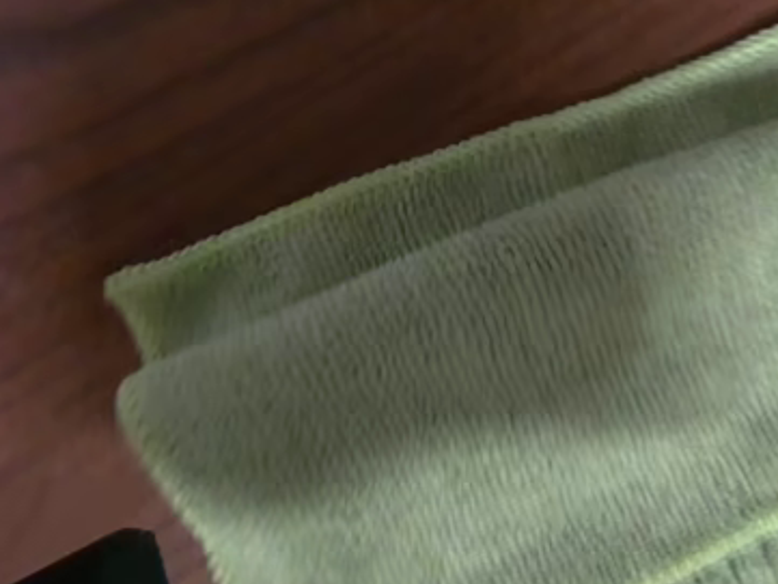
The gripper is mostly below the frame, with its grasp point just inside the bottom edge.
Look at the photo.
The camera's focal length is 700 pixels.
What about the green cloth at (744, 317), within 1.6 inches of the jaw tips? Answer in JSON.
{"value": false}
